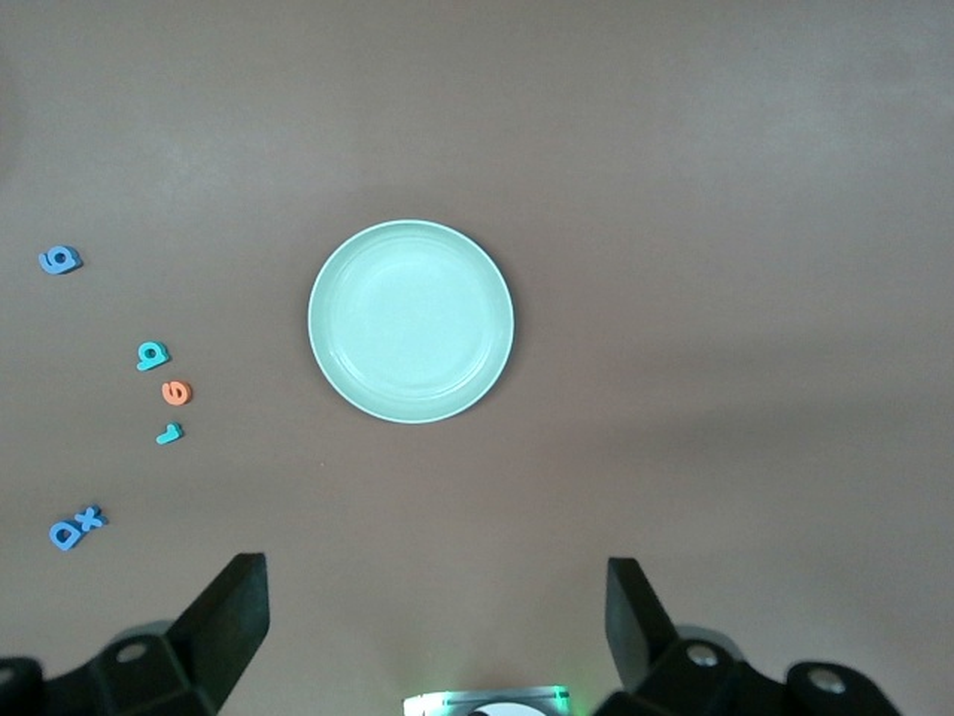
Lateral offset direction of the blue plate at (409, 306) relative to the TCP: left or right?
Should be left.
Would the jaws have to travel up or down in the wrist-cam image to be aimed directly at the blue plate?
Should be up.
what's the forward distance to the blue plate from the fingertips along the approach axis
Looks like 0.420 metres.
